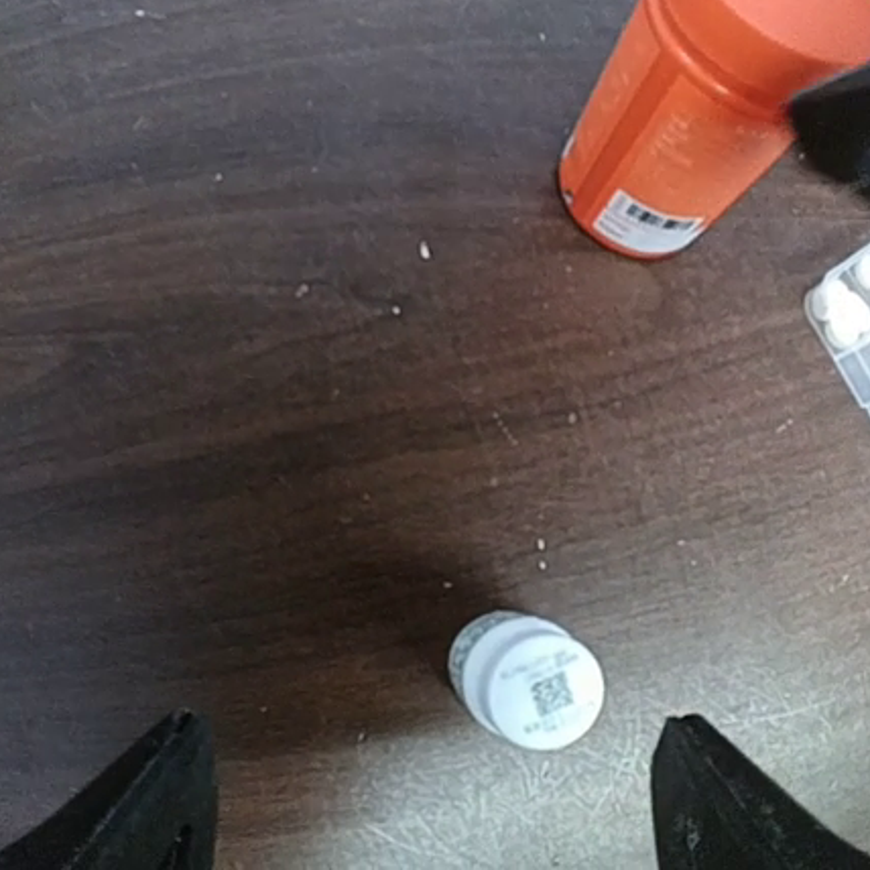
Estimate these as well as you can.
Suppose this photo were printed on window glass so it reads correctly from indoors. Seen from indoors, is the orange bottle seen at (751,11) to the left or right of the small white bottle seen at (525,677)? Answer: right
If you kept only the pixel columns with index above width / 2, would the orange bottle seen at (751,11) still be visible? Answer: yes
